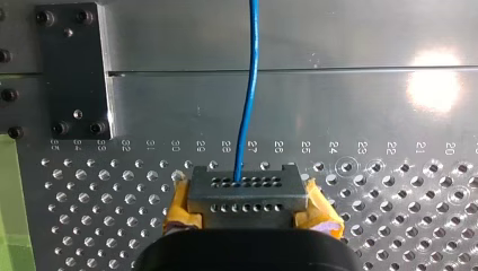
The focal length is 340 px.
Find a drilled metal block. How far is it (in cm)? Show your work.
Location: (257, 202)
Endpoints: (188, 196), (306, 196)
Size in the image = 306 − 188 = 118 px
Real size ≈ 4.1 cm
Depth = focal length × real size / size in the image = 340 × 4.1 / 118 = 11.8 cm
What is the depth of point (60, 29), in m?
0.249
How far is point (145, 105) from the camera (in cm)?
25.9
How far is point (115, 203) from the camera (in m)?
0.281
